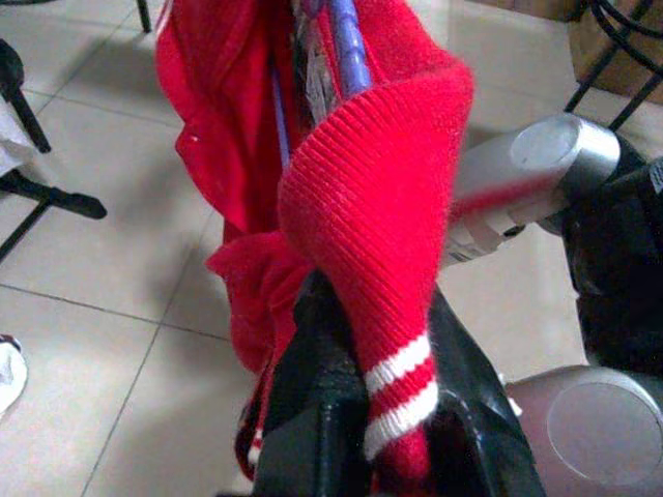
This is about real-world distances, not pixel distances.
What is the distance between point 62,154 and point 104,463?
731 mm

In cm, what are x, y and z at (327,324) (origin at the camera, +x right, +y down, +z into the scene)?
(-0.1, 1.1, 6.2)

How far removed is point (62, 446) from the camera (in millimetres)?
731

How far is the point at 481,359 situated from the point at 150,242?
0.985 m

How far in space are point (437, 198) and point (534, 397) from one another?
245mm

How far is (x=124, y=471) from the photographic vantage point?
72.9 cm

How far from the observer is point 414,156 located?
60 millimetres

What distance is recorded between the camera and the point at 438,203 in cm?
6.3

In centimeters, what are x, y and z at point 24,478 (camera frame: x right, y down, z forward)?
(-51.6, 37.6, 70.0)

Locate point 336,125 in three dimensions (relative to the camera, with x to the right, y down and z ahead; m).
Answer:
(0.000, -0.018, 0.058)

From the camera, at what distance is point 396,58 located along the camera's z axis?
0.286 ft

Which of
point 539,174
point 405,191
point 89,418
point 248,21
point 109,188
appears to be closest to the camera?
point 405,191

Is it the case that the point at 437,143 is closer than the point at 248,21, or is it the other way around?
the point at 437,143

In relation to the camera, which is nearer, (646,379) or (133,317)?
(646,379)

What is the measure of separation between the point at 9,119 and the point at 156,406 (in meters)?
0.607

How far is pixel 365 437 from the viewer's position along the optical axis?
5.7 cm

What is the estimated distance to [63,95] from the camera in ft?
3.716

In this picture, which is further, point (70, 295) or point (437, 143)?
point (70, 295)

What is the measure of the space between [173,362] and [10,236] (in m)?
0.453

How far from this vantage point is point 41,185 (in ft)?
3.098

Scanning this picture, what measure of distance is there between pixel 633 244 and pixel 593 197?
57mm

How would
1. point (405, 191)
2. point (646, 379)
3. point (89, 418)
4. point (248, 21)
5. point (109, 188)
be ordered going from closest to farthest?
point (405, 191) < point (248, 21) < point (646, 379) < point (89, 418) < point (109, 188)

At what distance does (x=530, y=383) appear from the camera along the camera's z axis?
0.271 m
